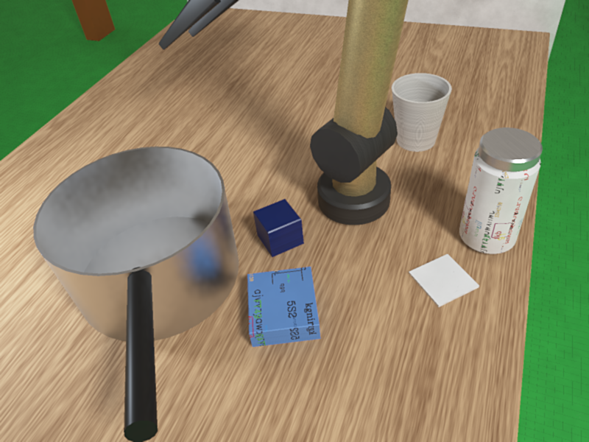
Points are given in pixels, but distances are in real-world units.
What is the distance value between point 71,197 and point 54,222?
3.8cm

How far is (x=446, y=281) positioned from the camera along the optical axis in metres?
0.57

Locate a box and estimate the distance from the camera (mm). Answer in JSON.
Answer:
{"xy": [282, 307], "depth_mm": 536}

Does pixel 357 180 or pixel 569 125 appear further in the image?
pixel 569 125

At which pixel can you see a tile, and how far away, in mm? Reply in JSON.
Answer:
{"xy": [443, 280], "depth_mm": 573}

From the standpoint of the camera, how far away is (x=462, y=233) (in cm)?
60.6

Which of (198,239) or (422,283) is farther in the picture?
(422,283)

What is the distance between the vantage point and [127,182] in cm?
63.4

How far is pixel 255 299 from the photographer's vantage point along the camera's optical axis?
546mm

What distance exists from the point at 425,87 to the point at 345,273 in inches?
12.72

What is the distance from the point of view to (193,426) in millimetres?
478

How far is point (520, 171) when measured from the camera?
20.14 inches

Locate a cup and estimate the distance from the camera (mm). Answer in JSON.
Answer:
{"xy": [419, 115], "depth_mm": 696}

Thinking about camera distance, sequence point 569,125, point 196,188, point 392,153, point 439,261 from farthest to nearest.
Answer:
point 569,125 → point 392,153 → point 196,188 → point 439,261

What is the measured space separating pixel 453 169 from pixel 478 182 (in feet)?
0.58

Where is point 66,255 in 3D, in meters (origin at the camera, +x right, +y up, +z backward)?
(-0.262, -0.040, -0.587)

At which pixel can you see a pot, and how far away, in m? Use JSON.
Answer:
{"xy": [136, 230], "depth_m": 0.670}

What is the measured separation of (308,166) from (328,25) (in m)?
0.48

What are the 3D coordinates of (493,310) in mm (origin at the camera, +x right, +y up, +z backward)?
(212, -95, -543)

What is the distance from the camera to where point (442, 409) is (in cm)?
47.1

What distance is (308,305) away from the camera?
0.54 metres
